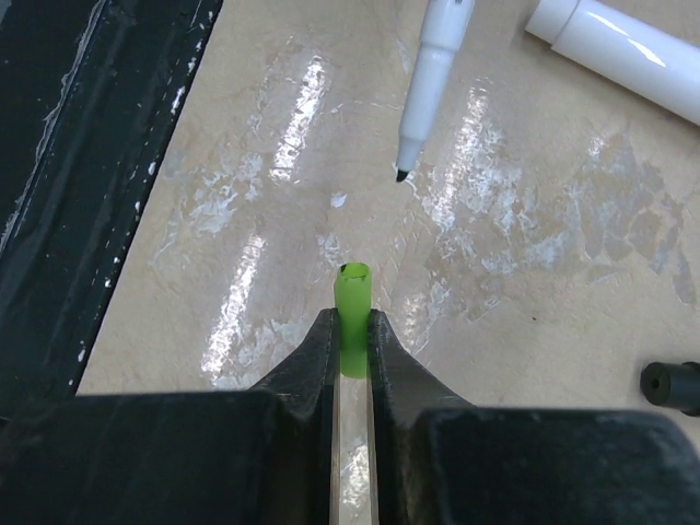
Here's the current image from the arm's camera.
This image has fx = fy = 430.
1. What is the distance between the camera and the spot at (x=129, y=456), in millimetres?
From the lens, the spot at (x=129, y=456) is about 30 mm away.
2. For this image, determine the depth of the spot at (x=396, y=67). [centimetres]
Relative to the camera, the spot at (x=396, y=67) sits at a depth of 26.8 cm.
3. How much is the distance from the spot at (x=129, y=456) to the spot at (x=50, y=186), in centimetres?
A string stretched from the spot at (x=129, y=456) to the spot at (x=50, y=186) would measure 27.7 cm.
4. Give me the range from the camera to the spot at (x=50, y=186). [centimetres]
The spot at (x=50, y=186) sits 24.6 cm from the camera.
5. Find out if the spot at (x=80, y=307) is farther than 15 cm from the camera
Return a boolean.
True
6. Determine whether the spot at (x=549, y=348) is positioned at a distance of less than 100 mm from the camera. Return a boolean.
False
